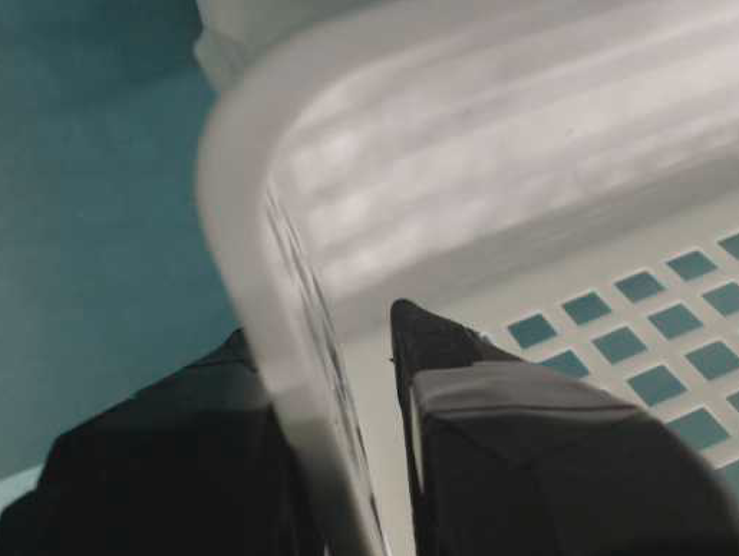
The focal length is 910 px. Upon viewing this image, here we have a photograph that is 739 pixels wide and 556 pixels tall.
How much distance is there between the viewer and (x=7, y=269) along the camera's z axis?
0.695 feet

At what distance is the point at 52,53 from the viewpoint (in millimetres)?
194

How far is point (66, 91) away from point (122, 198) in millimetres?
28

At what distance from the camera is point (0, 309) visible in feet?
0.708

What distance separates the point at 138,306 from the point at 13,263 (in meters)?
0.031

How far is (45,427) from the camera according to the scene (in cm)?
23.3

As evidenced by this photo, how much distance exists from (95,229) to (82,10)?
0.164 ft

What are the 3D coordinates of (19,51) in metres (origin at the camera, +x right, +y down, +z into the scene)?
(-0.074, -0.048, 0.192)

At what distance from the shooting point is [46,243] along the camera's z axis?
0.212 meters

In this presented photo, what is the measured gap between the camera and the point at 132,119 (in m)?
0.205

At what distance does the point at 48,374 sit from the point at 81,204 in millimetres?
46

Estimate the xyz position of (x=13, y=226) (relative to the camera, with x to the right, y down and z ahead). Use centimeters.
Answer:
(-8.1, -1.2, 20.8)

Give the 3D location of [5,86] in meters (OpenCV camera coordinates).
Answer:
(-0.078, -0.041, 0.194)

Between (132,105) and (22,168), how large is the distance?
28 millimetres

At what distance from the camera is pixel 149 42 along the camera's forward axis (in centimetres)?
20.0

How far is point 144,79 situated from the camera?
0.202 metres

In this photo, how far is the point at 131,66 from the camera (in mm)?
200
